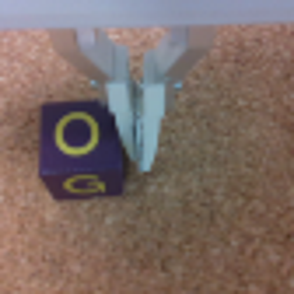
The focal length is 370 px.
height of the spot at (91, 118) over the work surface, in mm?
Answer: 40
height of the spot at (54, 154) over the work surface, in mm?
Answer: 38
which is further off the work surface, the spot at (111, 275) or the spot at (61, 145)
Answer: spot at (61, 145)
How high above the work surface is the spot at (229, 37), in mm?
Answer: 0
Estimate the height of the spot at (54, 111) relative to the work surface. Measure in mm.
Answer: 40
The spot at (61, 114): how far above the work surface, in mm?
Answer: 40
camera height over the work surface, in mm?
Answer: 176
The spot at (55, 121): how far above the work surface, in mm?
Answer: 39
